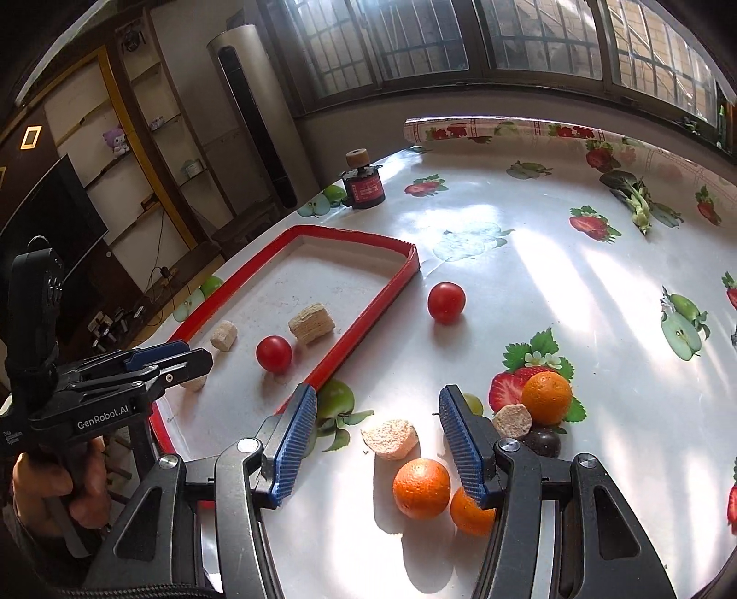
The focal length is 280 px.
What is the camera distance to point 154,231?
1500 millimetres

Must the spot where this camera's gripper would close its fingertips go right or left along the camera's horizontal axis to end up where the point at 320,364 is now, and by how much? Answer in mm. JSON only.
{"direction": "left", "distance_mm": 42}

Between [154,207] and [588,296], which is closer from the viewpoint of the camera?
[588,296]

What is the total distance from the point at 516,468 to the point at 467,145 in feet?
1.95

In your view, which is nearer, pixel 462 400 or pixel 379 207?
pixel 462 400

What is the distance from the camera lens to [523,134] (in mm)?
383

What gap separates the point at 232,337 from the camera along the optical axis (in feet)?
0.92

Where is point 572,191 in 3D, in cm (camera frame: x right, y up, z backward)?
(30.7, 19.6, -33.2)

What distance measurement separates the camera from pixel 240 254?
0.39 meters

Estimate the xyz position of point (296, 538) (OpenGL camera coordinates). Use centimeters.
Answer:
(-5.4, -15.1, -14.4)

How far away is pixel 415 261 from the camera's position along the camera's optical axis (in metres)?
0.27

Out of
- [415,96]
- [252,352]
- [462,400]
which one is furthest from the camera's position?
[415,96]

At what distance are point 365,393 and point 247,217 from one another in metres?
1.64

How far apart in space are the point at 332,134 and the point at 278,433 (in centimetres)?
206.5

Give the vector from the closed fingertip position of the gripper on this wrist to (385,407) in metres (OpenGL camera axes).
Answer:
(0.006, -0.029, -0.071)

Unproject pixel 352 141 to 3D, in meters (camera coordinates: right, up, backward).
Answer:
(-0.158, 1.168, -1.621)

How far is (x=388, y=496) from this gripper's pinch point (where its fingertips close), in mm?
82

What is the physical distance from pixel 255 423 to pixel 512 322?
9.11 inches

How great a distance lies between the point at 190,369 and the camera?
15.8 centimetres

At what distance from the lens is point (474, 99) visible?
3.241 feet

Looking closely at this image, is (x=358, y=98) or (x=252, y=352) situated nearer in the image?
(x=252, y=352)

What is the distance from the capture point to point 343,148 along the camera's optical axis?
67.06 inches

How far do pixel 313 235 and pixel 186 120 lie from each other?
1883 mm

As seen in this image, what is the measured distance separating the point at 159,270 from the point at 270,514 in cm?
217.2

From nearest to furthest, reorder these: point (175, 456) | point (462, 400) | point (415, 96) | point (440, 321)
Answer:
point (175, 456) < point (462, 400) < point (440, 321) < point (415, 96)

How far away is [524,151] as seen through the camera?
0.43 meters

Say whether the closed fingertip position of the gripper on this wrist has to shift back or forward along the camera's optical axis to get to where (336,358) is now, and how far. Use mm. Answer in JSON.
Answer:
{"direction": "forward", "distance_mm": 87}
